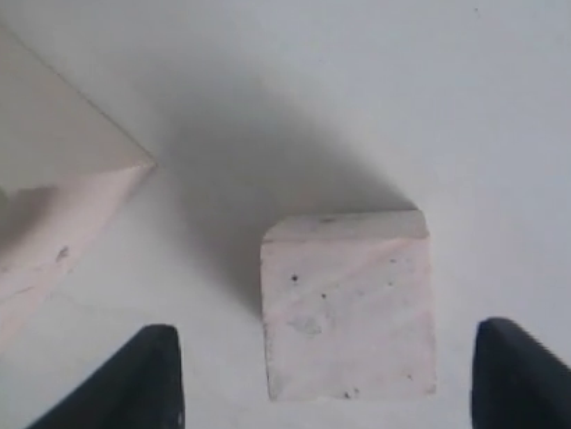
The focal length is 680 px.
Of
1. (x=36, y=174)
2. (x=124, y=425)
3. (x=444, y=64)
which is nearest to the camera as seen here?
(x=124, y=425)

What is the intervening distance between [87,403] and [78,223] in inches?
3.88

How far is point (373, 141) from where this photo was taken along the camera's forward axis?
0.636 feet

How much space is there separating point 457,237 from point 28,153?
0.11 meters

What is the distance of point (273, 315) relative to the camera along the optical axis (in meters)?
0.16

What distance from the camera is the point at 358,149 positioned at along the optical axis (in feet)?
0.64

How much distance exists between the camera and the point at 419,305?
158mm

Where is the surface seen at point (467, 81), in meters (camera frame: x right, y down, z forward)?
(0.051, -0.037, 0.188)

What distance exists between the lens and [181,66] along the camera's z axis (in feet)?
0.66

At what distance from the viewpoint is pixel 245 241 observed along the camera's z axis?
203 millimetres

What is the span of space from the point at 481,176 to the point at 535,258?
0.03 metres

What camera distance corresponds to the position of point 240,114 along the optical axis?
7.83 inches

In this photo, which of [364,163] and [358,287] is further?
[364,163]

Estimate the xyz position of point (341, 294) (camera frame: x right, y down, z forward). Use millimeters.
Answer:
(13, 19, 160)

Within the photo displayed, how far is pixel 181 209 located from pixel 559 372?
131 mm

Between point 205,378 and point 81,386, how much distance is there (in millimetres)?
115

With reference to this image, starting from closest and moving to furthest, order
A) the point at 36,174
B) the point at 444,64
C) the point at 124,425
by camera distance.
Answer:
the point at 124,425
the point at 36,174
the point at 444,64

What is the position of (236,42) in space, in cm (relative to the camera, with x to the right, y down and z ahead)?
(-1.4, -4.9, 19.6)

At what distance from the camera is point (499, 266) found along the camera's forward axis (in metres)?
0.19

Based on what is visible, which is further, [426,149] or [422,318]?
[426,149]

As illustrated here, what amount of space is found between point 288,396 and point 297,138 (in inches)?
2.85

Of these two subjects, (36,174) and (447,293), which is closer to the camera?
(36,174)

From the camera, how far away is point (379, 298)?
0.16 metres
